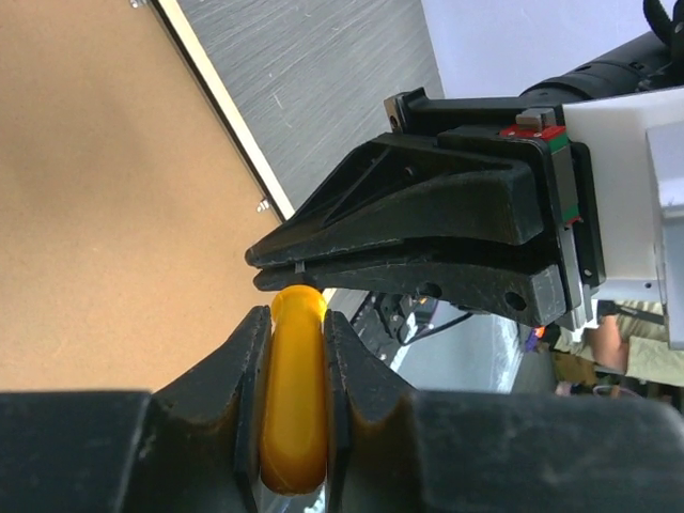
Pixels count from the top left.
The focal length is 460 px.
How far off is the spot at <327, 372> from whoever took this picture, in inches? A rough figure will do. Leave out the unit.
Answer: 4
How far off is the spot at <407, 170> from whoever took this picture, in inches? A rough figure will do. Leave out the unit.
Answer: 7
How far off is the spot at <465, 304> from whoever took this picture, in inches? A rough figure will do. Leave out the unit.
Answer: 7
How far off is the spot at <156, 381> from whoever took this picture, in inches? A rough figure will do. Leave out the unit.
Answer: 13
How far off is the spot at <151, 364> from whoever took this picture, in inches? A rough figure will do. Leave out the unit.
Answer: 13
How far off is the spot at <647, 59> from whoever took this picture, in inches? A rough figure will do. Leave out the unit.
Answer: 7
